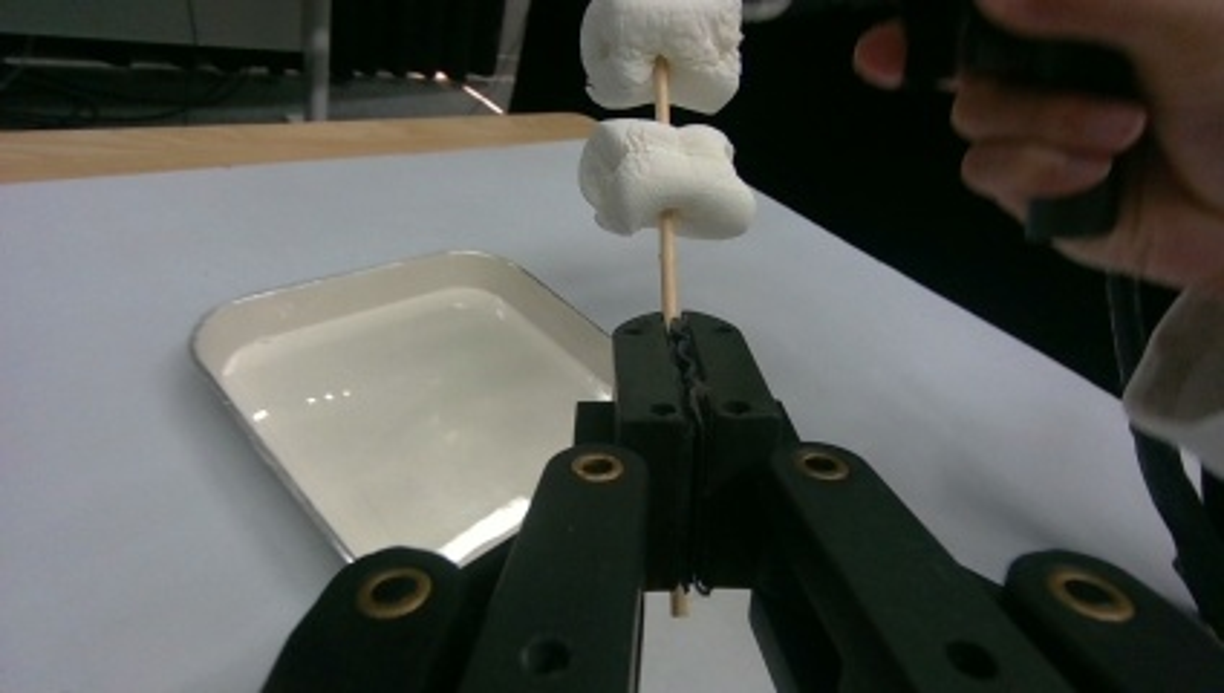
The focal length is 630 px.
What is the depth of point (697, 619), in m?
0.212
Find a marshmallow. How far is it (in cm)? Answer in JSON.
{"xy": [636, 30], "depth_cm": 14.0}
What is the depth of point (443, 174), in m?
0.417
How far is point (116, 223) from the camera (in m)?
0.284
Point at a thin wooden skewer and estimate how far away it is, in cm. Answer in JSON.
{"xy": [659, 62], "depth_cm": 14.7}
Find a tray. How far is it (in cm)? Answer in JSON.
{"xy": [405, 371], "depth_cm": 26.2}
